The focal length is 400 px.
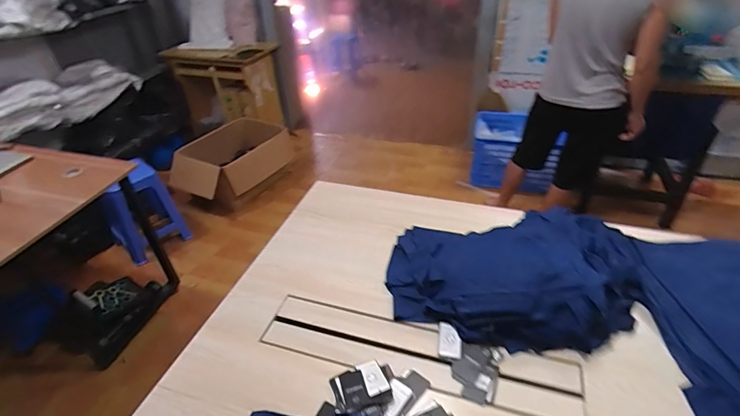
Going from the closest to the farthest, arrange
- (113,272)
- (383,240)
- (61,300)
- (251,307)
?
(251,307) < (383,240) < (61,300) < (113,272)

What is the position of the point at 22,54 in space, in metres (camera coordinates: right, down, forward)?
(-1.811, -0.798, 2.098)

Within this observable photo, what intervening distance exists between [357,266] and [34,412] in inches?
61.93

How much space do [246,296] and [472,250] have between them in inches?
23.79

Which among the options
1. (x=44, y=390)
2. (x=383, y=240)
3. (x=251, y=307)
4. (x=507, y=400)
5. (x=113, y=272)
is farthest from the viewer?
(x=113, y=272)

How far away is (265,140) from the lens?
267.8cm

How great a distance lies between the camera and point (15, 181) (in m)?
1.529

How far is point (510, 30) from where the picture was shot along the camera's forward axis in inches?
93.17

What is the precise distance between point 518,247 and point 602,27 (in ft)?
3.374

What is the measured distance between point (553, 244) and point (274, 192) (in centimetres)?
200.7

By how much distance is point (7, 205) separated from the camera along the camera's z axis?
1434mm

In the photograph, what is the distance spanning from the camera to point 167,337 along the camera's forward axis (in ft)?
6.100

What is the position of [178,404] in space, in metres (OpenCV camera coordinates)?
(-0.385, 0.396, 0.810)

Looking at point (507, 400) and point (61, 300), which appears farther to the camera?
point (61, 300)

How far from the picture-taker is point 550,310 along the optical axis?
0.866 m

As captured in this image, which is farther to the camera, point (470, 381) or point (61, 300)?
point (61, 300)

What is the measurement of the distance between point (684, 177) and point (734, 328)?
1.576 meters

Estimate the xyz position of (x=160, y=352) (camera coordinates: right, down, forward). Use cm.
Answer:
(-93.5, 64.5, 179.8)

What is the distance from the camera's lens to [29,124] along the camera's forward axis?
207.6 cm

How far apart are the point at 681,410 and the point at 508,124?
206.4 cm

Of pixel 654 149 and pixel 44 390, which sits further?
pixel 654 149

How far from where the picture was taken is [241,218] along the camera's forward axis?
8.363 ft

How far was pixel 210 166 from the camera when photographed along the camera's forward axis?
2430mm
